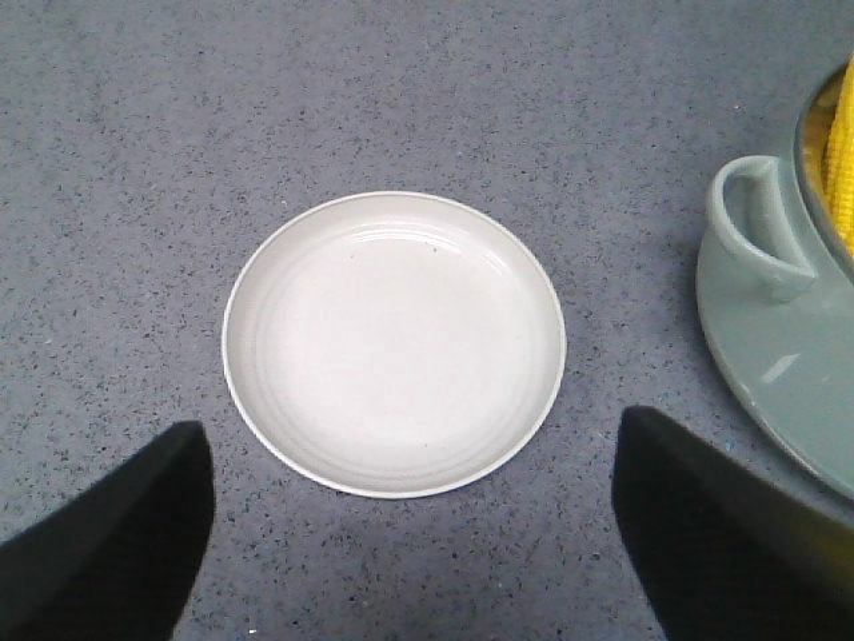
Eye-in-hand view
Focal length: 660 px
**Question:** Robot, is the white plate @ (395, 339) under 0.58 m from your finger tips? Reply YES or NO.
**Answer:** YES

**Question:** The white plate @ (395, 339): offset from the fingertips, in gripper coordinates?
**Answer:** 0.006 m left, 0.101 m down and 0.259 m forward

